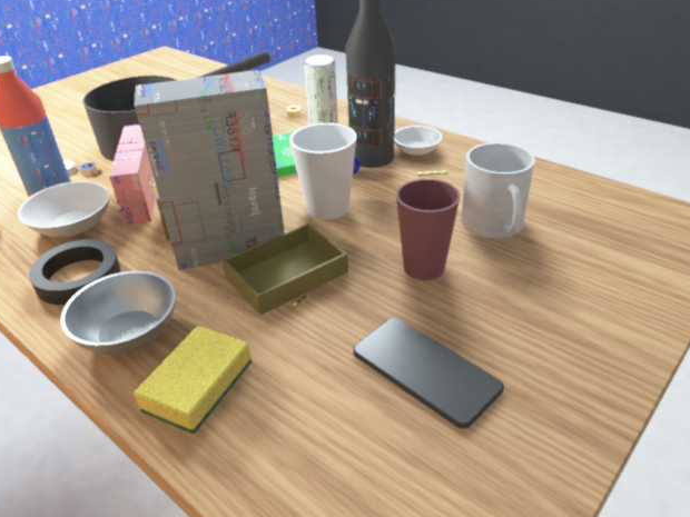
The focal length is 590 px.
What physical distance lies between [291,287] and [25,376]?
5.063 ft

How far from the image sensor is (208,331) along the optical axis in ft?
2.093

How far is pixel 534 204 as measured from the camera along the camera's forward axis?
2.854 ft

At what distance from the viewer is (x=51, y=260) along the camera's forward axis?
2.533 ft

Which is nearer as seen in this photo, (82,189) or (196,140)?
(196,140)

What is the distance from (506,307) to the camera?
27.35 inches

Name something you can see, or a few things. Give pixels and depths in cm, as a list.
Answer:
- bottle [26, 130]: 85.7 cm
- mug [496, 189]: 76.1 cm
- bowl [417, 139]: 103.7 cm
- can [321, 90]: 101.5 cm

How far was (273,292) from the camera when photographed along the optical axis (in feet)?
2.280

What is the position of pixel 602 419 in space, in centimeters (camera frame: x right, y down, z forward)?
(24.5, 15.4, 56.4)

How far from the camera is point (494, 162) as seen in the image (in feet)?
2.724

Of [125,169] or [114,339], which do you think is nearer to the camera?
[114,339]

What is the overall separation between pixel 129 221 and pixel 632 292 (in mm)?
684

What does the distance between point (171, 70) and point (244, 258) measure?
2.698 feet

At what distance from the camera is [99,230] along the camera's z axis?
2.818 ft

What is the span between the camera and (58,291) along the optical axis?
71.6 centimetres

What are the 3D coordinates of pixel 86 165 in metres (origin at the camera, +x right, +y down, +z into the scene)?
(-0.438, -0.158, 1.000)

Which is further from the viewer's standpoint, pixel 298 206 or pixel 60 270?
pixel 298 206

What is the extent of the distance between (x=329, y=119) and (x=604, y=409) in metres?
0.677
